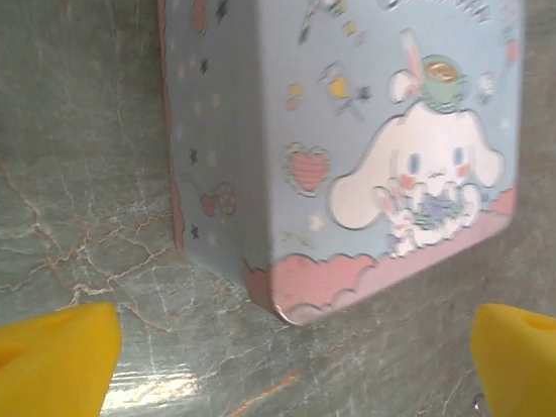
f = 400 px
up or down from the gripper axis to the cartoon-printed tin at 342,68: up
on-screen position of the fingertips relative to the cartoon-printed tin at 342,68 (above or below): below
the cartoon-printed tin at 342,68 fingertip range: 0.078 meters
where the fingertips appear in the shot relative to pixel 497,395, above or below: above
